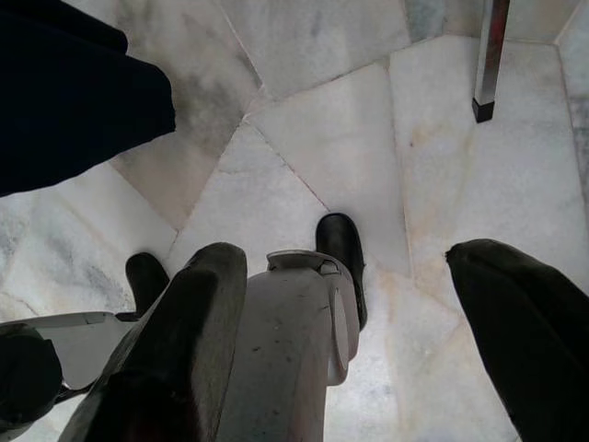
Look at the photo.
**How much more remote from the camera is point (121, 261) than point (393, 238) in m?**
0.099 m

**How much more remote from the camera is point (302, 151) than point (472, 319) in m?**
0.523 m

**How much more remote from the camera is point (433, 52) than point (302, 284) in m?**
0.348 m

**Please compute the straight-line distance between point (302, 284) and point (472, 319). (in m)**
0.132 m

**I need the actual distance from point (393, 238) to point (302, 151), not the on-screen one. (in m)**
0.205 m

